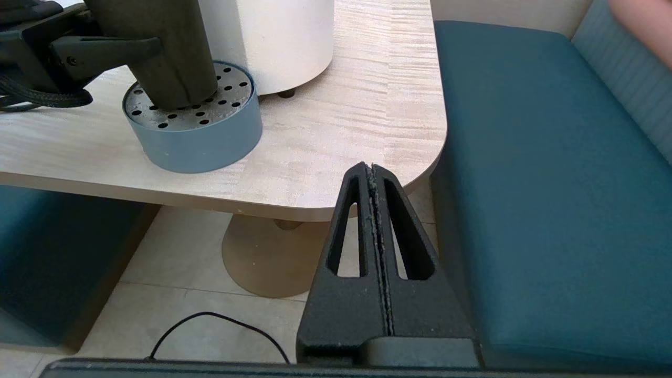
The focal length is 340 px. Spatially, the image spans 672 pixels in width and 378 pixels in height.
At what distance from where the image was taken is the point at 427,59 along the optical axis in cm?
47.9

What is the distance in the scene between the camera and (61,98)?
0.831ft

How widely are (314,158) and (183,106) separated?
0.128 metres

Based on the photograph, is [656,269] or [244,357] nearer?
[656,269]

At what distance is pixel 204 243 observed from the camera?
113.4 centimetres

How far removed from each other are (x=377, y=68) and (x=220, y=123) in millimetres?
249

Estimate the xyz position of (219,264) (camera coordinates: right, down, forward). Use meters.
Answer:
(-0.377, 0.242, 1.087)

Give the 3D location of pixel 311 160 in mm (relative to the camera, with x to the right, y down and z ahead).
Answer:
(-26, -29, 336)

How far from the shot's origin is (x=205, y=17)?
1.064 feet

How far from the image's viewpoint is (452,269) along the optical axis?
0.742 meters

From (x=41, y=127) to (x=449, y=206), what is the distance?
0.747 metres

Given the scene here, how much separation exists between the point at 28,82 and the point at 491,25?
1.404 meters

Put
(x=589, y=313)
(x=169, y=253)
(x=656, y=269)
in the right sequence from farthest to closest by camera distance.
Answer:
(x=169, y=253)
(x=656, y=269)
(x=589, y=313)

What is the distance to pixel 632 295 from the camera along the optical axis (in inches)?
22.82

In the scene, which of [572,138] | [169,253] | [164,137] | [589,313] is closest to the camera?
[164,137]

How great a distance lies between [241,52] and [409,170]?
0.209 m

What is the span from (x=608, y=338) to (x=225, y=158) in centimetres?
64.1

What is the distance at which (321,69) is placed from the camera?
0.410 metres

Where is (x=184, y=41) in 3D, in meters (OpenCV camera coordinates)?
(-0.120, -0.117, 0.265)

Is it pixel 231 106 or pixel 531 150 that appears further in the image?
pixel 531 150

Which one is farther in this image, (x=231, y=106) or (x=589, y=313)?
(x=589, y=313)

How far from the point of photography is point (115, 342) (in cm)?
92.8

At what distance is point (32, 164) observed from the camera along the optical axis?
1.059 ft
